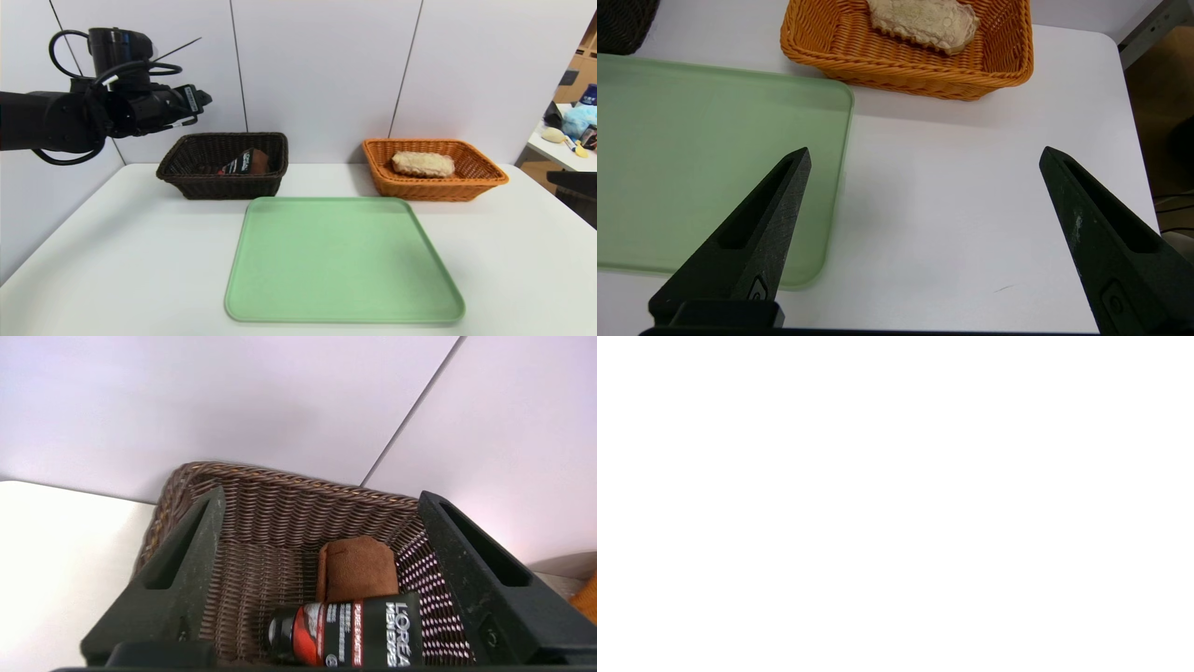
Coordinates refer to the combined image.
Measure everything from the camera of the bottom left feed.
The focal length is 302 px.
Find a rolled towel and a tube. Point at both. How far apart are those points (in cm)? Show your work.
Rolled towel: pixel (358, 567), depth ≈ 29.3 cm
Tube: pixel (347, 634), depth ≈ 24.4 cm
Offset across the image ≈ 4.9 cm
Depth offset = 29.3 - 24.4 = 4.9 cm
Distance = sqrt(offset across the image^2 + depth offset^2) = sqrt(4.9^2 + 4.9^2) = 6.9 cm
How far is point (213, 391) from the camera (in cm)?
22.6
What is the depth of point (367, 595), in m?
0.28
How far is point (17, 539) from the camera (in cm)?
30.7
